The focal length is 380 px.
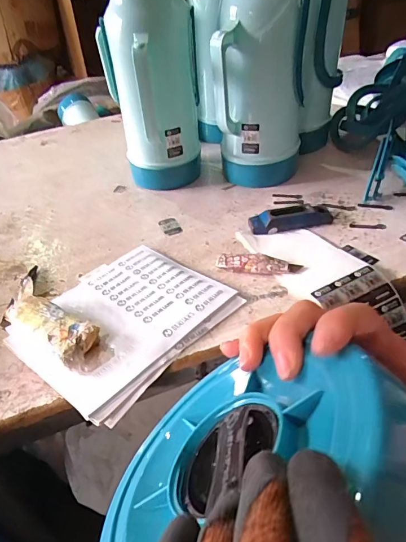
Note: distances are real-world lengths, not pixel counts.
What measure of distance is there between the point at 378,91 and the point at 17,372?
0.96 meters

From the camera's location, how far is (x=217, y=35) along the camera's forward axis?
1.978ft

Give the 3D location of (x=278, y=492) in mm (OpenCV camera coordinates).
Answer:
(22, 65, 111)

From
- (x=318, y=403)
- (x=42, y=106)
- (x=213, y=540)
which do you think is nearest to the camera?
(x=213, y=540)

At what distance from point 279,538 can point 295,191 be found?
2.330 ft

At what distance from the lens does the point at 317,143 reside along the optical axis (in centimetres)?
87.8

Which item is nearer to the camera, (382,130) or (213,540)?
(213,540)

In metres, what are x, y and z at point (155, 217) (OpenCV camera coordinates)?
(-0.093, -0.102, 0.723)

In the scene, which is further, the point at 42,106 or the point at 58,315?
the point at 42,106

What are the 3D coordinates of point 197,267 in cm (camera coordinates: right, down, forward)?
(-1.0, -0.5, 59.2)

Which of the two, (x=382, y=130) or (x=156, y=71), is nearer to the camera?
(x=156, y=71)

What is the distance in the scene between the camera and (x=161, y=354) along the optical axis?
1.453 ft

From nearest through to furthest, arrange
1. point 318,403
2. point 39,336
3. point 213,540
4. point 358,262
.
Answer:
point 213,540 → point 318,403 → point 39,336 → point 358,262

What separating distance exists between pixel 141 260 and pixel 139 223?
0.14 m

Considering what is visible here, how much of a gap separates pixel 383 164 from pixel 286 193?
0.17 meters

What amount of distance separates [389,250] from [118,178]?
0.58 m

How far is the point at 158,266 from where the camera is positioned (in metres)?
0.58

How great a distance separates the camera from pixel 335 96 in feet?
3.53

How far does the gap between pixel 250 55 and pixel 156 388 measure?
569 mm

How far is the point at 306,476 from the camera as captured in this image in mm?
109

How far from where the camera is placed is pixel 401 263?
0.56m

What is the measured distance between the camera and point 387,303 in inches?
20.05

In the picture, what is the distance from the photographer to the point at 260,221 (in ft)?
2.13
